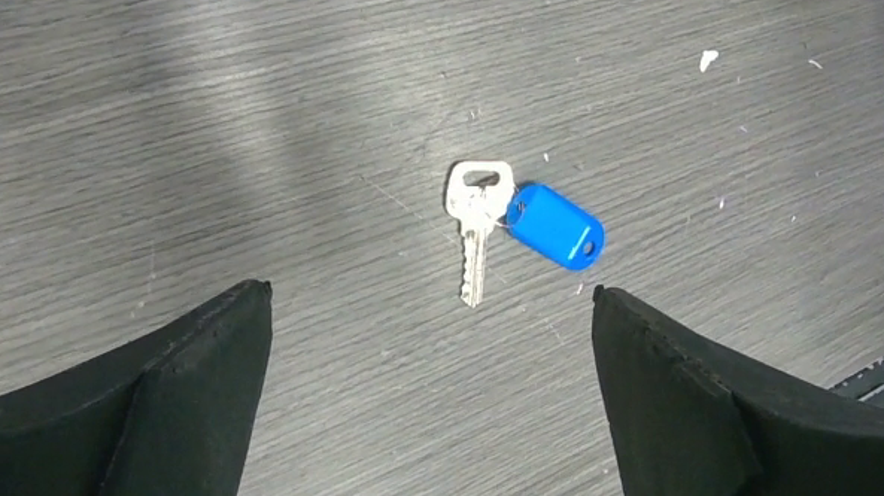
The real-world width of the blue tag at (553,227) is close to 22 mm.
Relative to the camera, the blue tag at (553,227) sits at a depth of 235 mm.
